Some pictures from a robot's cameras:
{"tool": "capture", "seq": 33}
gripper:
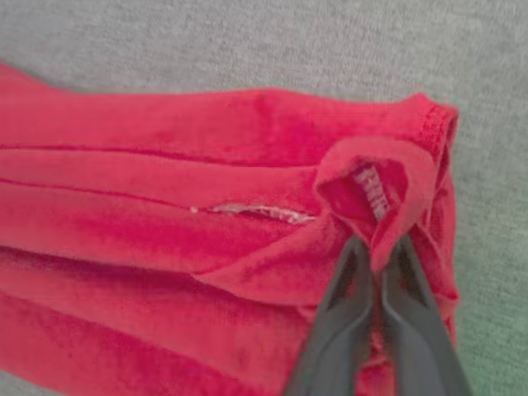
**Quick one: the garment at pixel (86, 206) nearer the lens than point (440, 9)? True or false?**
false

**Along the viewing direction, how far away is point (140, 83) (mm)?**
By my estimate, point (140, 83) is 163 millimeters from the camera.

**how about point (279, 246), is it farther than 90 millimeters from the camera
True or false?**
true

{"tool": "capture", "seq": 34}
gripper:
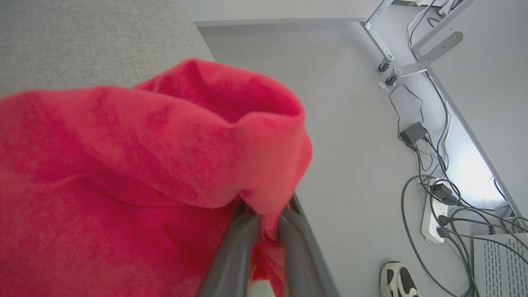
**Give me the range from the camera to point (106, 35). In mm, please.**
Along the camera's viewing axis, point (106, 35) is 184 millimeters out.

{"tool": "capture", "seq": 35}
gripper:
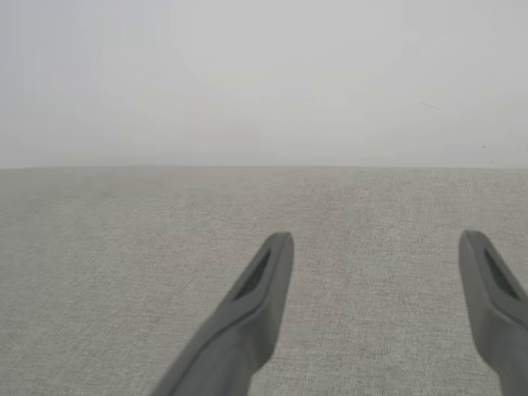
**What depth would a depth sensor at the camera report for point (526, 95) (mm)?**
The camera is separated from point (526, 95) by 493 millimeters.

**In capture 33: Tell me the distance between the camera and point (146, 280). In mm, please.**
Seen from the camera, point (146, 280) lies at a depth of 146 millimeters.

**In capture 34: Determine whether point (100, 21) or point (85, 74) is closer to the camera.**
Of point (100, 21) and point (85, 74), the lower depth value goes to point (85, 74).

